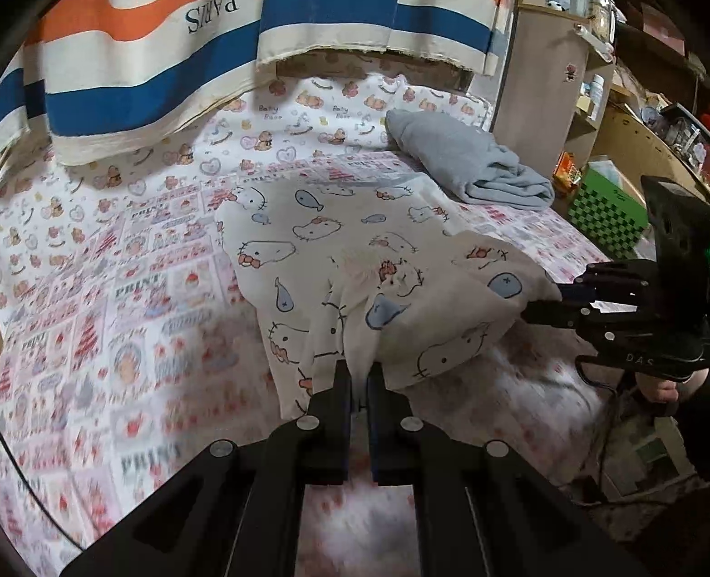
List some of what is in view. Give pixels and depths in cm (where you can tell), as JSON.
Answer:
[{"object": "folded grey garment", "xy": [470, 161], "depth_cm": 34.1}, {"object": "striped cloth", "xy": [151, 62]}, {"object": "green checked box", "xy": [605, 212]}, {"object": "bed", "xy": [128, 276], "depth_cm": 21.1}]

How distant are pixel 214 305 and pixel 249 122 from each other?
1.013ft

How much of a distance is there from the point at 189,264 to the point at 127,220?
0.177 metres

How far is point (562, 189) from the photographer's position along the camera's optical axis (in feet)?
1.730

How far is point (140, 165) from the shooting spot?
0.299 metres

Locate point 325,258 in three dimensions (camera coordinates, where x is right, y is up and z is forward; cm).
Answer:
(-2.2, 2.2, 20.6)

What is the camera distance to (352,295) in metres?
0.138

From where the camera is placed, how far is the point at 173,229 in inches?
10.51

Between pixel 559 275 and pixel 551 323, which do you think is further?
pixel 559 275

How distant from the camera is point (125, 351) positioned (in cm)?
15.8

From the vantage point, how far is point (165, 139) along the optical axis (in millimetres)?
298

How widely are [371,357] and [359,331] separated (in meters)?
0.013

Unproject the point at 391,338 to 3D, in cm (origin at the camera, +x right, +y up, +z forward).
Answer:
(1.6, -2.1, 11.8)

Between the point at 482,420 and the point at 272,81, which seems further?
the point at 272,81

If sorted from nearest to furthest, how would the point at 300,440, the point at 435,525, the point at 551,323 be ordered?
the point at 435,525, the point at 300,440, the point at 551,323

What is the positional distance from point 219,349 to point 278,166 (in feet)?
1.074

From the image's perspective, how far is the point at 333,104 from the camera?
395 millimetres

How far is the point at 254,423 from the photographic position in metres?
0.143
